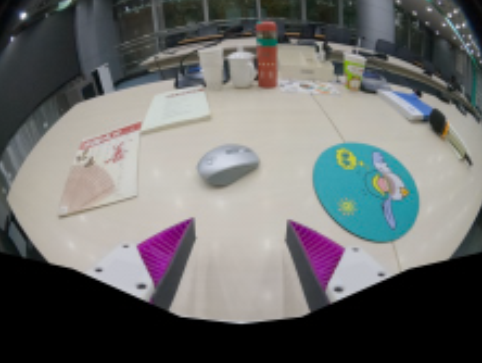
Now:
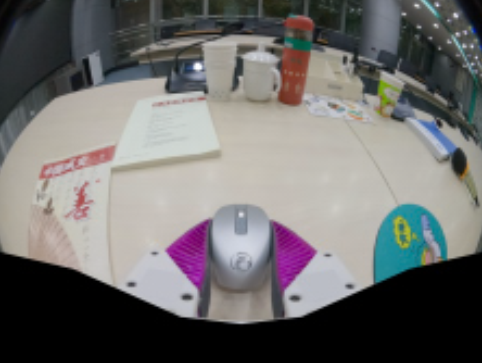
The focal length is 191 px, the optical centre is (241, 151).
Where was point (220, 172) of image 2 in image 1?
[210, 127]
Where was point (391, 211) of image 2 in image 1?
[336, 145]
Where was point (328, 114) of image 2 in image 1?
[297, 91]
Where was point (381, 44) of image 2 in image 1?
[377, 34]
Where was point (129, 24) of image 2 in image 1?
[133, 36]
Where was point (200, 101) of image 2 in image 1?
[200, 91]
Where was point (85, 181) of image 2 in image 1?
[121, 142]
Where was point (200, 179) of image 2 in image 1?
[197, 131]
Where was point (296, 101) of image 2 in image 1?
[271, 84]
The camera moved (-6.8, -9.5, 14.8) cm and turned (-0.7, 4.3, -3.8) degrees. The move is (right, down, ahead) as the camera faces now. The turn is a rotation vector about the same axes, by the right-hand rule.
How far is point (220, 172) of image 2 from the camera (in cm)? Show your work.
In image 1: (210, 127)
Lens distortion: small
Corrected for the turn = (210, 127) rotated by (0.7, -4.3, 3.8) degrees = (197, 122)
Disparity in y = 122 − 172 = -50 px
Pixels from centre = 122 − 151 = -29 px
Depth = (focal length × move down − pixels from centre × move ahead) / disparity = (191 × (-9.5) − (-29) × 14.8) / (-50) = (-1814.5 − (-429.2)) / (-50) = -1385.3 / (-50) = 27.7 cm
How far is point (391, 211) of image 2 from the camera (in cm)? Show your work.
In image 1: (336, 145)
Lens distortion: too large to triangulate
Depth by eye ≈ 20.6 cm
